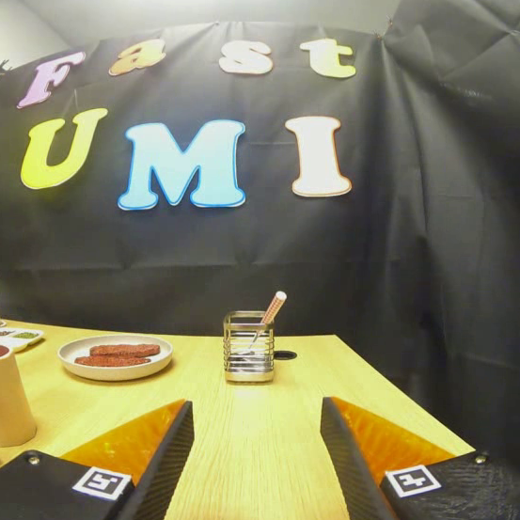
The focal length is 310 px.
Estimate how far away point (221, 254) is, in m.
0.770
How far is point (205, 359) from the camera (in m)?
0.517
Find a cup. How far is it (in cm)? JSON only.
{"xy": [247, 341], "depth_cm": 42.8}
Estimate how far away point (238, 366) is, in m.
0.413
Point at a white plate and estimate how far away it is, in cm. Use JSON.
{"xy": [76, 348], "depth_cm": 48.5}
